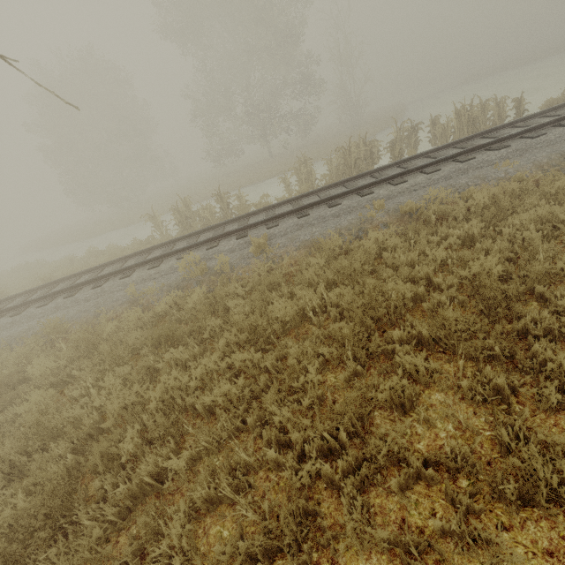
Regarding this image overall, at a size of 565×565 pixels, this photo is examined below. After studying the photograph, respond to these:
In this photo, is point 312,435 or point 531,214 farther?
point 531,214

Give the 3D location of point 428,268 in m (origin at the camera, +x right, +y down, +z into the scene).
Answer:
(2.55, -0.24, 4.92)

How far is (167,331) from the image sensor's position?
17.6 ft

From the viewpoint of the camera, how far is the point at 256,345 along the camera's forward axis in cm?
490

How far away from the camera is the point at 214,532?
2.85m

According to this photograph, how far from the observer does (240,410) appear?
3.75 m

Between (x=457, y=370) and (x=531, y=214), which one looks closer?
(x=457, y=370)

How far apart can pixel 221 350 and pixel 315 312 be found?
1851 millimetres

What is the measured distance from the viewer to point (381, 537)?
2.22 m

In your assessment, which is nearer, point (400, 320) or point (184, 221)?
point (400, 320)

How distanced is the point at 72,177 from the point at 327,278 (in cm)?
3361

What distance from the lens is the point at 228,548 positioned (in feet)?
7.43

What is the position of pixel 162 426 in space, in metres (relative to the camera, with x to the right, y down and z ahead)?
(-1.61, 1.94, 3.79)

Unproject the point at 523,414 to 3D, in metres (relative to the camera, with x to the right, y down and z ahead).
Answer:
(2.25, 1.23, 2.64)

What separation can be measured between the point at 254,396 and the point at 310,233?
4729mm

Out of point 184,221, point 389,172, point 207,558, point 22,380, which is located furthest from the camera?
point 184,221

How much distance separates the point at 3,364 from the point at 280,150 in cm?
3457

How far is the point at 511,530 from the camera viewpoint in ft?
7.30

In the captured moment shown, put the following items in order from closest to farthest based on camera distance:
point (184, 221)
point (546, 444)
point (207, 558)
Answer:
1. point (546, 444)
2. point (207, 558)
3. point (184, 221)

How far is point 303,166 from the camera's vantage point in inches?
555

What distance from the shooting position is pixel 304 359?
13.0 feet

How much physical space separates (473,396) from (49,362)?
25.4 feet
